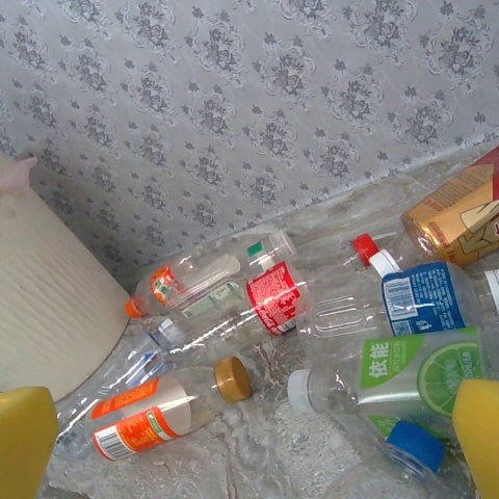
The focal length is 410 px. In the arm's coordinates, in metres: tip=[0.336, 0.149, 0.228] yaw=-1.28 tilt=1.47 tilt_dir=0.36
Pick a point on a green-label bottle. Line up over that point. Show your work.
Green-label bottle: at (416, 379)
Where the gripper would land: below the image
Gap right in the image ≈ 0.019 m
Gap up in the image ≈ 0.103 m
Image right, in the arm's axes = (cos(yaw), sin(yaw)) = (cos(-1.28), sin(-1.28)) = (0.287, -0.958)
Image up, in the arm's axes = (-sin(yaw), cos(yaw)) = (0.958, 0.287)
Move = gap right · image right + gap up · image up = 0.019 · (0.287, -0.958) + 0.103 · (0.958, 0.287) = (0.104, 0.011) m
New position = tip + move = (0.336, 0.149) + (0.104, 0.011) = (0.440, 0.160) m
Length of the move = √(0.104² + 0.011²) = 0.105 m
Lined up before the move (within 0.02 m)? 0.105 ≥ 0.02, so no
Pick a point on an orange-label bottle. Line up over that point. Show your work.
Orange-label bottle: at (140, 416)
Where the gripper would land: below the image
Gap right in the image ≈ -0.214 m
Gap up in the image ≈ 0.166 m
Image right, in the arm's axes = (cos(yaw), sin(yaw)) = (cos(-1.28), sin(-1.28)) = (0.287, -0.958)
Image up, in the arm's axes = (-sin(yaw), cos(yaw)) = (0.958, 0.287)
Move = gap right · image right + gap up · image up = -0.214 · (0.287, -0.958) + 0.166 · (0.958, 0.287) = (0.098, 0.253) m
New position = tip + move = (0.336, 0.149) + (0.098, 0.253) = (0.434, 0.402) m
Length of the move = √(0.098² + 0.253²) = 0.271 m
Lined up before the move (within 0.02 m)? 0.271 ≥ 0.02, so no
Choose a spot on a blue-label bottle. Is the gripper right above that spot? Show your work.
Blue-label bottle: at (431, 296)
Where the gripper would land: below the image
Gap right in the image ≈ 0.051 m
Gap up in the image ≈ 0.153 m
Image right, in the arm's axes = (cos(yaw), sin(yaw)) = (cos(-1.28), sin(-1.28)) = (0.287, -0.958)
Image up, in the arm's axes = (-sin(yaw), cos(yaw)) = (0.958, 0.287)
Move = gap right · image right + gap up · image up = 0.051 · (0.287, -0.958) + 0.153 · (0.958, 0.287) = (0.161, -0.005) m
New position = tip + move = (0.336, 0.149) + (0.161, -0.005) = (0.497, 0.144) m
Length of the move = √(0.161² + (-0.005)²) = 0.161 m
Lined up (within 0.02 m)? 0.161 ≥ 0.02, so no
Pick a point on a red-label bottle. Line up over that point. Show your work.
Red-label bottle: at (270, 296)
Where the gripper would land: below the image
Gap right in the image ≈ -0.072 m
Gap up in the image ≈ 0.238 m
Image right, in the arm's axes = (cos(yaw), sin(yaw)) = (cos(-1.28), sin(-1.28)) = (0.287, -0.958)
Image up, in the arm's axes = (-sin(yaw), cos(yaw)) = (0.958, 0.287)
Move = gap right · image right + gap up · image up = -0.072 · (0.287, -0.958) + 0.238 · (0.958, 0.287) = (0.207, 0.137) m
New position = tip + move = (0.336, 0.149) + (0.207, 0.137) = (0.543, 0.286) m
Length of the move = √(0.207² + 0.137²) = 0.248 m
Lined up before the move (within 0.02 m)? 0.248 ≥ 0.02, so no
